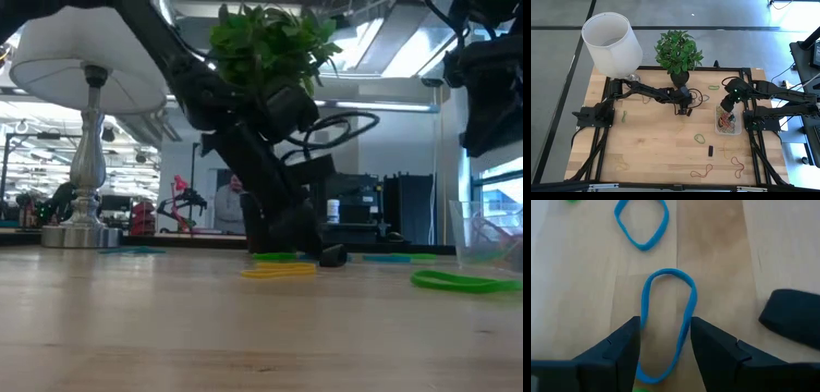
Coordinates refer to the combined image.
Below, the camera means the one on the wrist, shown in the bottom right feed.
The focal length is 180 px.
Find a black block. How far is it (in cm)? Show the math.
Pixel: (797, 317)
Endpoints: (791, 339), (809, 292)
Apparent size = √((809 − 791)² + (339 − 292)²) = 50 px
Actual size ≈ 2.4 cm
Depth = focal length × actual size ÷ apparent size = 180 × 2.4 ÷ 50 = 8.6 cm
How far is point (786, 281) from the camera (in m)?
0.099
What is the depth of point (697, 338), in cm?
9.8
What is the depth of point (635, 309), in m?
0.123
